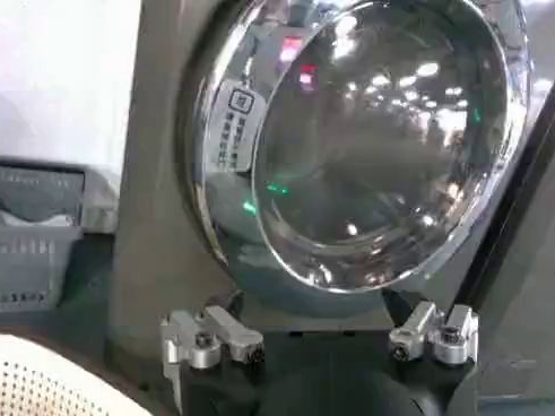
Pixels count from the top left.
### From the camera, how far is the grey crate seen at (6, 233)?
A. 975 mm B. 687 mm
B. 687 mm

### What's the depth of the spot at pixel (88, 50) in this frame?
A. 1373 mm B. 966 mm
B. 966 mm

### The spot at pixel (230, 184) — depth?
A. 1804 mm B. 670 mm C. 1100 mm D. 409 mm
D. 409 mm

### how far away is the spot at pixel (189, 304) from the camera in this shot
A. 572 mm B. 961 mm C. 340 mm
A. 572 mm

### Depth to the spot at pixel (413, 111), please.
A. 535 mm B. 834 mm
A. 535 mm

### Give me the range from the camera to the spot at pixel (114, 149).
A. 3265 mm B. 1096 mm C. 1892 mm
B. 1096 mm

### Let me know the depth of the spot at pixel (352, 111).
A. 515 mm B. 982 mm
A. 515 mm

### What depth would a depth sensor at the camera report for the spot at pixel (341, 195)?
A. 972 mm B. 556 mm
B. 556 mm

